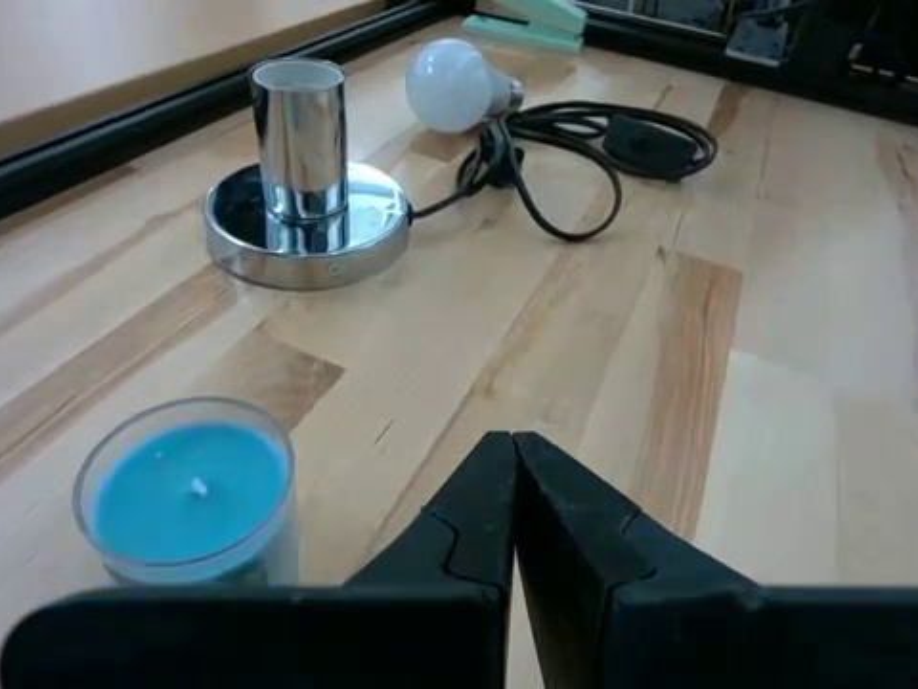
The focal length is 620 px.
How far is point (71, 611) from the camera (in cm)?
3.4
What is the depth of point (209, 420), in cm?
17.3
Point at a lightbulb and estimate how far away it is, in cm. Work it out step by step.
Position in the image: (461, 92)
Endpoints: (430, 128), (485, 59)
Span in the image = √((485 − 430)² + (128 − 59)²) = 88 px
Real span ≈ 5.5 cm
Distance = focal length × real span ÷ span in the image = 620 × 5.5 ÷ 88 = 38.8 cm
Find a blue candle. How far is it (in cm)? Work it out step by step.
Position in the image: (190, 525)
Endpoints: (94, 504), (289, 500)
Span in the image = √((289 − 94)² + (504 − 500)²) = 195 px
Real span ≈ 4.6 cm
Distance = focal length × real span ÷ span in the image = 620 × 4.6 ÷ 195 = 14.6 cm
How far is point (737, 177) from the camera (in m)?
0.423
